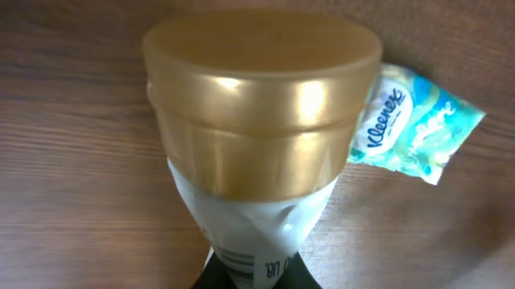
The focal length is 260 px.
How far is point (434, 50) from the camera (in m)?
0.160
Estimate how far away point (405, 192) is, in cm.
19.5
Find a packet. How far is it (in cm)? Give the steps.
Pixel: (417, 123)
Opposite edges: (397, 170), (435, 85)
Span in the image = √((435 - 397)² + (170 - 85)²) = 93 px
Real span ≈ 5.1 cm
Depth = focal length · real span / span in the image = 260 · 5.1 / 93 = 14.3 cm
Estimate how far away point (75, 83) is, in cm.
11.8
